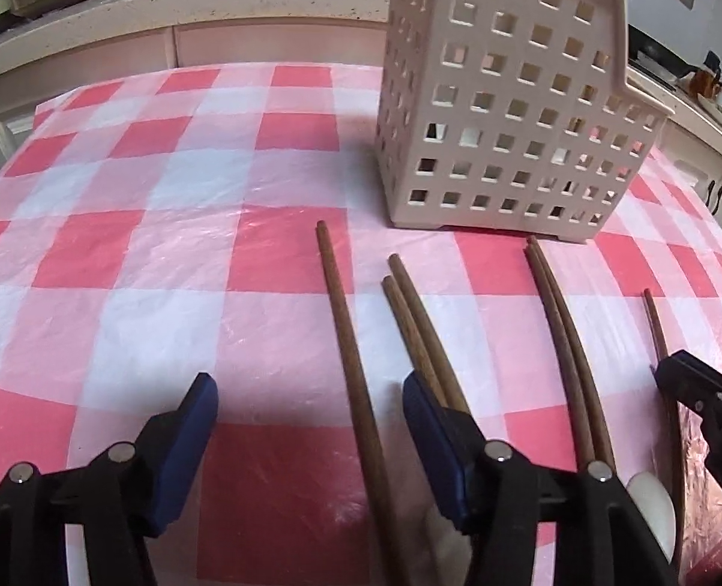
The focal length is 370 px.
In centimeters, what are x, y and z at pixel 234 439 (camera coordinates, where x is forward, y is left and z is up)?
(11.8, 4.3, -5.2)

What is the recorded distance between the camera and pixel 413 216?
18.5 centimetres

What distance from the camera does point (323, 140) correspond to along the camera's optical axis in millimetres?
239

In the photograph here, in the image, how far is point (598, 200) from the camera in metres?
0.18

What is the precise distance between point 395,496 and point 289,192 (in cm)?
16.0

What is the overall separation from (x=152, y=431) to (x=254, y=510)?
4.8 centimetres

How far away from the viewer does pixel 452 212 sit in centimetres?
18.4

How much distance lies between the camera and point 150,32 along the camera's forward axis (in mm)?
271

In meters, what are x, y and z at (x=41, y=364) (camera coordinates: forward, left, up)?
(0.115, 0.138, -0.033)

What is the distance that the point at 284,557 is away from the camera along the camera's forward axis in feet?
0.32

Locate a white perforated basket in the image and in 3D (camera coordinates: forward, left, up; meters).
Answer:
[505, 92], at (0.129, -0.062, 0.081)

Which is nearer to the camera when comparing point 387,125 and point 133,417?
point 133,417

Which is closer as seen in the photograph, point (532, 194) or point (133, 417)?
point (133, 417)

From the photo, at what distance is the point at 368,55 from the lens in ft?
1.11

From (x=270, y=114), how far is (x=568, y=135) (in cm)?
21.1

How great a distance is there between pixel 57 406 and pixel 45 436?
0.01 meters

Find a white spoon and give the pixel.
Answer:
(652, 504)

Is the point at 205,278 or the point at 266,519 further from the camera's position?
the point at 205,278

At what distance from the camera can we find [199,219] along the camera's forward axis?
17.8cm
